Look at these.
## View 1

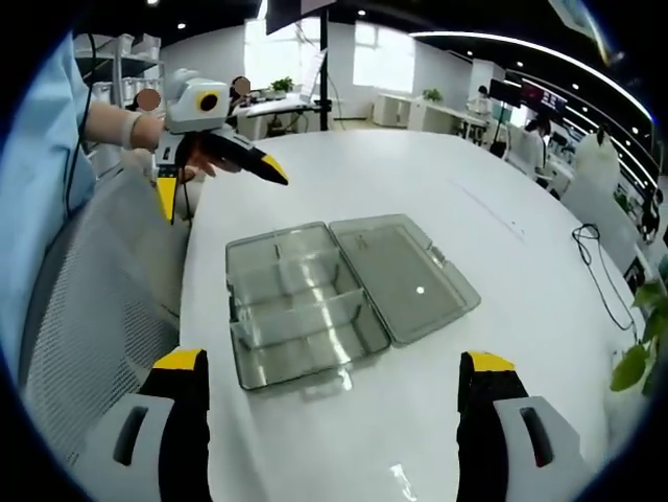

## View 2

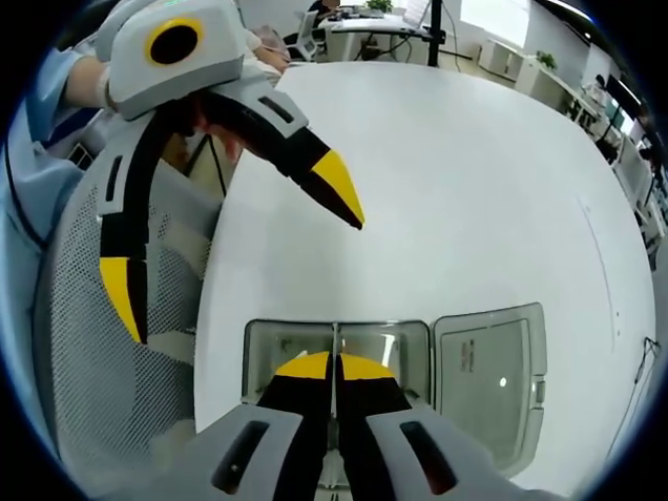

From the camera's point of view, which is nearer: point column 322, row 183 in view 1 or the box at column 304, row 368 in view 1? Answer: box at column 304, row 368 in view 1
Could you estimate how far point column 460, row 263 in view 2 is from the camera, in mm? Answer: 179
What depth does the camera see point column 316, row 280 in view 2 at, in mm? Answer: 185
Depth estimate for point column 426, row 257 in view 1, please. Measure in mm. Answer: 243
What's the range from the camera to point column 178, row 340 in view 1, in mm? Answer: 214
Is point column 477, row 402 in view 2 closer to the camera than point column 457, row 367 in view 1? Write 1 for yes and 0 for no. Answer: 1
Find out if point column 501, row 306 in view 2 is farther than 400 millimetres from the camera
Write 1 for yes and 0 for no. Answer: 0
